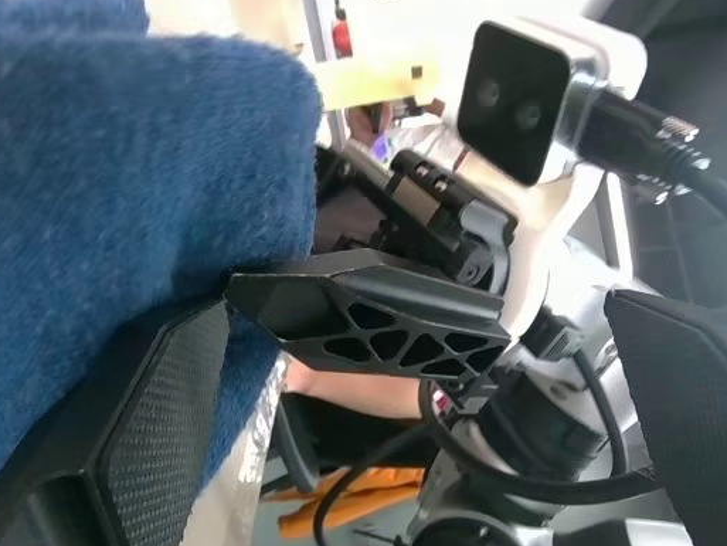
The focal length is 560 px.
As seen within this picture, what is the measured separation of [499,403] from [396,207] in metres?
0.136

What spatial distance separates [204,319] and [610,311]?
0.068m

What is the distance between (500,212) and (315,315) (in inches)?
2.93

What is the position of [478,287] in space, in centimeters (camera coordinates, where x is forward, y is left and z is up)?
(16.0, -3.3, -0.4)

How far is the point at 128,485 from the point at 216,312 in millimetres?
34

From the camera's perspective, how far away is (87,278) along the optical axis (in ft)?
0.237

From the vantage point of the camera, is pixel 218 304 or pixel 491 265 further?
pixel 491 265

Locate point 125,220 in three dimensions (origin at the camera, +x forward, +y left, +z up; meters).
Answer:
(0.074, 0.031, 0.007)

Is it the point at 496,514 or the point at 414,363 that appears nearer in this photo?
the point at 414,363

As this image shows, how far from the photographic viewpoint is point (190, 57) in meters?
0.072

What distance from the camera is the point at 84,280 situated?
7.2cm

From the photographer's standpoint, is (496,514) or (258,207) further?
(496,514)

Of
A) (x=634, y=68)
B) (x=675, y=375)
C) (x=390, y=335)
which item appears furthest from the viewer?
(x=634, y=68)

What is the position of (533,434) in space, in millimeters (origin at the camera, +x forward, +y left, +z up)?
(246, -75, -71)

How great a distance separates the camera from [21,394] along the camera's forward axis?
72mm

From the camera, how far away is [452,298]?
0.380 ft

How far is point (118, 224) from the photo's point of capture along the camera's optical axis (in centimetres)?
7.3

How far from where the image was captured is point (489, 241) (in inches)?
6.20

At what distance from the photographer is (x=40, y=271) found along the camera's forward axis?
6.8cm

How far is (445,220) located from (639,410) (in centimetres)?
7.3

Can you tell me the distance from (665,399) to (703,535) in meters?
0.018

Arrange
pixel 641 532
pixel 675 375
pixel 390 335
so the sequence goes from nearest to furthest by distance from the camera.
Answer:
pixel 675 375, pixel 390 335, pixel 641 532

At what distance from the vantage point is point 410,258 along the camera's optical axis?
6.13 inches
